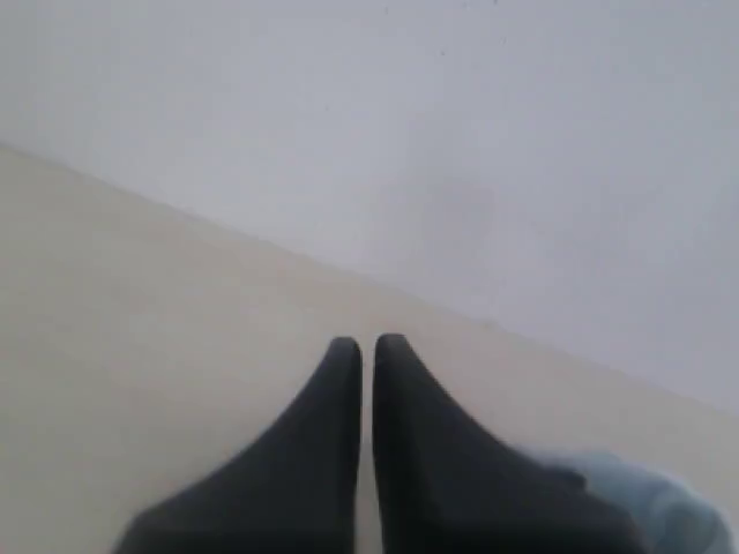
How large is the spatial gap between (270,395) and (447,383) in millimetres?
201

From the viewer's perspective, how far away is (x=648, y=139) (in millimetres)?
680

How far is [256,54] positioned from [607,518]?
0.618 meters

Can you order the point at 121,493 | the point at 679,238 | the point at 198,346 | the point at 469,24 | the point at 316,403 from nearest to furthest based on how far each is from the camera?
the point at 316,403, the point at 121,493, the point at 198,346, the point at 469,24, the point at 679,238

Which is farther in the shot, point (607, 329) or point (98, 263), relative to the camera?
point (607, 329)

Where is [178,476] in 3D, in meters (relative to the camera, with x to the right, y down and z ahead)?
(-0.114, 0.135, 0.345)

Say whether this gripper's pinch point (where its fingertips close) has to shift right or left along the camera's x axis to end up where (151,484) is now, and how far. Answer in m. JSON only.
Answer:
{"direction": "left", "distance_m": 0.127}

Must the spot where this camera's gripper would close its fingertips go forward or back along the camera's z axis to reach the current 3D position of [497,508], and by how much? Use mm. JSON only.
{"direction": "back", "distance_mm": 63}

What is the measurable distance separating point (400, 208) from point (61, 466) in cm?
46.7

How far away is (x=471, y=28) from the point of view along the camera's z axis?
2.017ft

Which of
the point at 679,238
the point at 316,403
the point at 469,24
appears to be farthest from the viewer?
the point at 679,238

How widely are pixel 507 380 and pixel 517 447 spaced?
0.370ft

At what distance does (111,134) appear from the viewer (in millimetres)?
636

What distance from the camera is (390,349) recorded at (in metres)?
0.111

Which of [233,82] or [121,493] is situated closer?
[121,493]

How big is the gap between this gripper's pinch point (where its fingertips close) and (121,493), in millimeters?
265

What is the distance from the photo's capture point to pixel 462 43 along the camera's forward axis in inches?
24.44

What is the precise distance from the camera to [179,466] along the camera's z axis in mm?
351

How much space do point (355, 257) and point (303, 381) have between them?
0.272 metres

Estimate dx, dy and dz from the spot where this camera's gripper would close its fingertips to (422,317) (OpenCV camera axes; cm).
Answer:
(6.4, 4.8, 55.7)

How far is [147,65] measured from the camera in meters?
0.605

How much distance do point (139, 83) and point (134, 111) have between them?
31 mm

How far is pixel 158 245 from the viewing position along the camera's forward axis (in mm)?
573

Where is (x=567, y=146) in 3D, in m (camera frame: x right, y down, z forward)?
(0.238, -0.125, 0.679)

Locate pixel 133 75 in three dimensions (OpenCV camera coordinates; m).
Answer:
(-0.248, -0.187, 0.609)

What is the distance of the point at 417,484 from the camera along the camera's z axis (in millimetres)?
63
